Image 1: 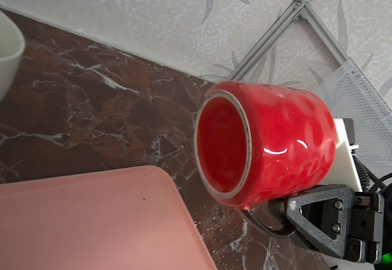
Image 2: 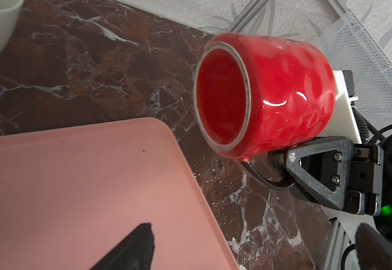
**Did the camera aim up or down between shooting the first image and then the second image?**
down

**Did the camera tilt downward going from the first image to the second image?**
yes

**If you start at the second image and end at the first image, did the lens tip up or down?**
up

